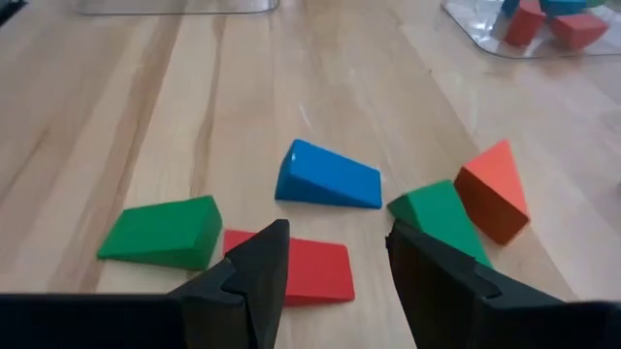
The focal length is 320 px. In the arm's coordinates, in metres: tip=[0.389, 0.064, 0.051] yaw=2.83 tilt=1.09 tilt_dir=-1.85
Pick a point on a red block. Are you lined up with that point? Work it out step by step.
Red block: pixel (310, 271)
Spot straight below the gripper: (340, 288)
Gap right in the picture ≈ -0.014 m
Gap up in the picture ≈ 0.006 m
Picture right, in the arm's axes = (cos(yaw), sin(yaw)) = (cos(2.83), sin(2.83)) = (-0.952, 0.307)
Picture up, in the arm's axes = (-sin(yaw), cos(yaw)) = (-0.307, -0.952)
Move = gap right · picture right + gap up · picture up = -0.014 · (-0.952, 0.307) + 0.006 · (-0.307, -0.952) = (0.011, -0.010) m
Goal = tip + move = (0.389, 0.064) + (0.011, -0.010) = (0.400, 0.054) m
Length of the move = √(0.011² + (-0.010)²) = 0.015 m
Lined up (within 0.02 m)? 0.015 < 0.02, so yes
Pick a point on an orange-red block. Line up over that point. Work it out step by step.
Orange-red block: pixel (495, 189)
Spot straight below the gripper: (340, 288)
Gap right in the picture ≈ 0.082 m
Gap up in the picture ≈ 0.043 m
Picture right, in the arm's axes = (cos(yaw), sin(yaw)) = (cos(2.83), sin(2.83)) = (-0.952, 0.307)
Picture up, in the arm's axes = (-sin(yaw), cos(yaw)) = (-0.307, -0.952)
Move = gap right · picture right + gap up · picture up = 0.082 · (-0.952, 0.307) + 0.043 · (-0.307, -0.952) = (-0.091, -0.016) m
Goal = tip + move = (0.389, 0.064) + (-0.091, -0.016) = (0.298, 0.048) m
Length of the move = √((-0.091)² + (-0.016)²) = 0.092 m
Lined up before the move (within 0.02 m)? 0.092 ≥ 0.02, so no
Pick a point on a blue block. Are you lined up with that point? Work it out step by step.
Blue block: pixel (325, 179)
Spot straight below the gripper: (340, 288)
Gap right in the picture ≈ -0.005 m
Gap up in the picture ≈ 0.059 m
Picture right, in the arm's axes = (cos(yaw), sin(yaw)) = (cos(2.83), sin(2.83)) = (-0.952, 0.307)
Picture up, in the arm's axes = (-sin(yaw), cos(yaw)) = (-0.307, -0.952)
Move = gap right · picture right + gap up · picture up = -0.005 · (-0.952, 0.307) + 0.059 · (-0.307, -0.952) = (-0.013, -0.058) m
Goal = tip + move = (0.389, 0.064) + (-0.013, -0.058) = (0.376, 0.006) m
Length of the move = √((-0.013)² + (-0.058)²) = 0.059 m
Lined up (within 0.02 m)? 0.059 ≥ 0.02, so no
